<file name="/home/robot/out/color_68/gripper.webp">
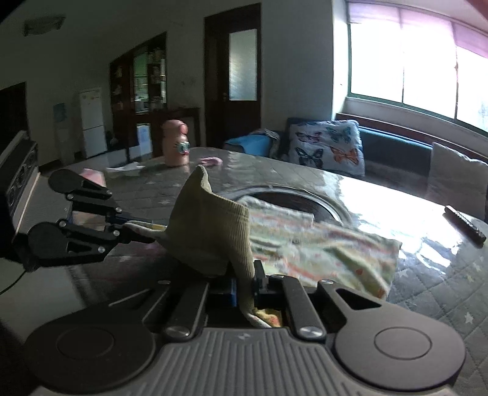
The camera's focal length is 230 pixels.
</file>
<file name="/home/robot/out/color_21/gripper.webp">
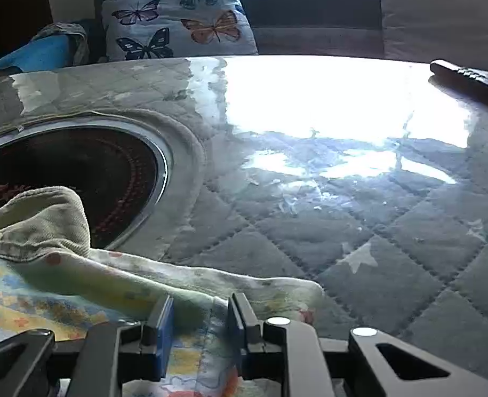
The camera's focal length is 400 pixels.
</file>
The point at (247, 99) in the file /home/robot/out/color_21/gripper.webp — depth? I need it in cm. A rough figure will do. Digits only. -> 40
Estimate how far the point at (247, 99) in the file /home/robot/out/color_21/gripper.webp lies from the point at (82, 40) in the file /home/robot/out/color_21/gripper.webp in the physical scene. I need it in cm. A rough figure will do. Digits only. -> 152
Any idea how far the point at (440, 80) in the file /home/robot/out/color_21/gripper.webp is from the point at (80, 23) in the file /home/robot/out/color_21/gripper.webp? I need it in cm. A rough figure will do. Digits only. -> 177
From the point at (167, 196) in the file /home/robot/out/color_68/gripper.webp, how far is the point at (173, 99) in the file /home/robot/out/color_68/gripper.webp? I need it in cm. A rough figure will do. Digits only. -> 306
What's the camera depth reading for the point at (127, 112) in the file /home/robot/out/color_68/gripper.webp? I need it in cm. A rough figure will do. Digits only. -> 390
